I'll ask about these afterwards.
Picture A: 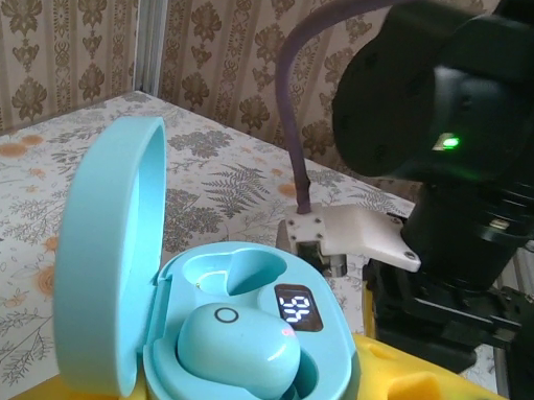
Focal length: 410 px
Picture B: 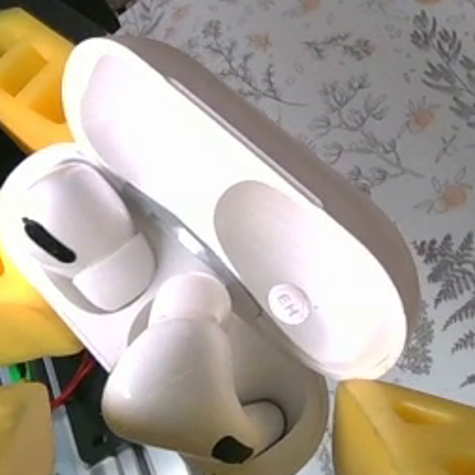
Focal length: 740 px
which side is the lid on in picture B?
right

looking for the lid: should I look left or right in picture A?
left

